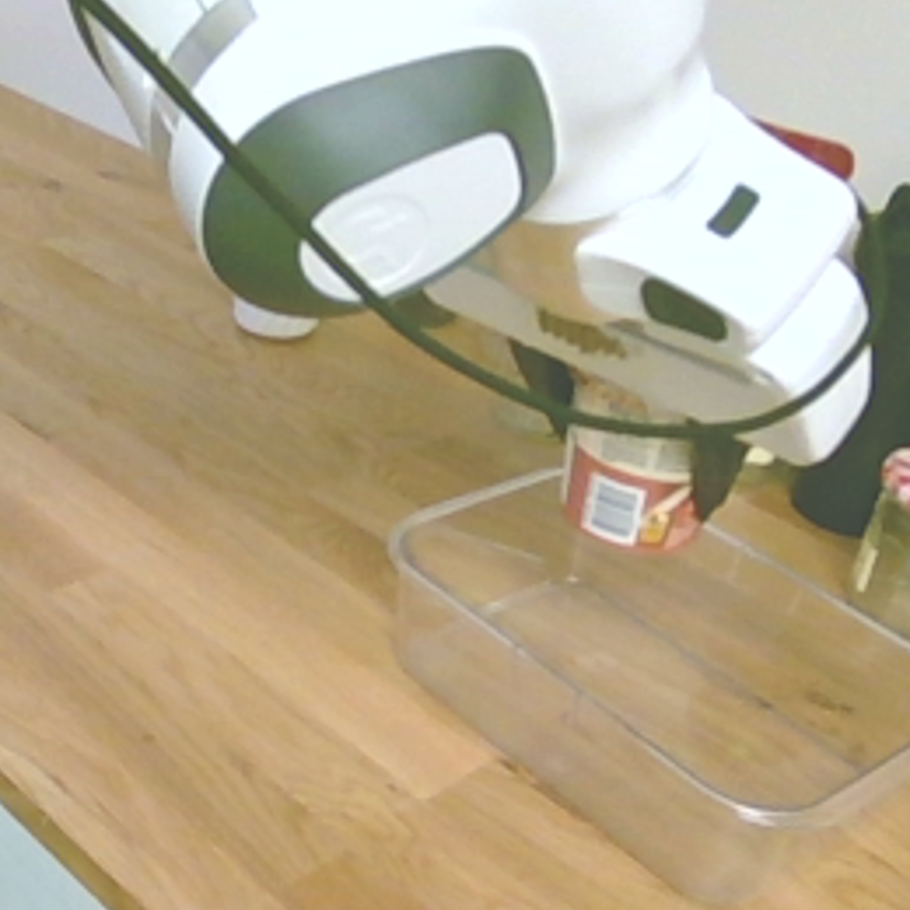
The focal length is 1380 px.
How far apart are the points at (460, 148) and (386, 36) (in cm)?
3.6
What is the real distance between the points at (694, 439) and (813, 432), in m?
0.084
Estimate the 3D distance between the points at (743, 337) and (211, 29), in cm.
19.7
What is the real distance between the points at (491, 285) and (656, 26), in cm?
17.7
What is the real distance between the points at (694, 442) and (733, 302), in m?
0.136
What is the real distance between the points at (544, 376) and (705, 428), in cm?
8.6
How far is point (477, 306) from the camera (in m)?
0.591
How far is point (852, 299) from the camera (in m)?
0.472
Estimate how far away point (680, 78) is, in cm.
42.3
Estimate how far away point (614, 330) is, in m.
0.534
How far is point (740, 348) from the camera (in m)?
0.472
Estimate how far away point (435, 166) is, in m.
0.389
